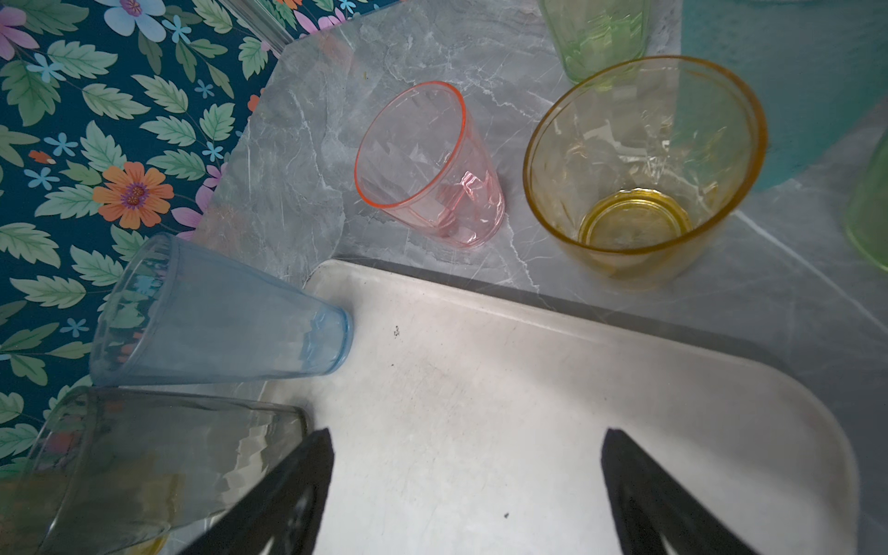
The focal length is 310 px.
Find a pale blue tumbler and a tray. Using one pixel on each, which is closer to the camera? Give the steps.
Pale blue tumbler: at (199, 320), depth ≈ 17.8 cm
Tray: at (476, 396), depth ≈ 21.1 cm
Depths: 17.8 < 21.1
Answer: pale blue tumbler
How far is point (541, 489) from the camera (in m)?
0.177
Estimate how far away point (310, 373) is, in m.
0.264
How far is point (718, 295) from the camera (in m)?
0.169
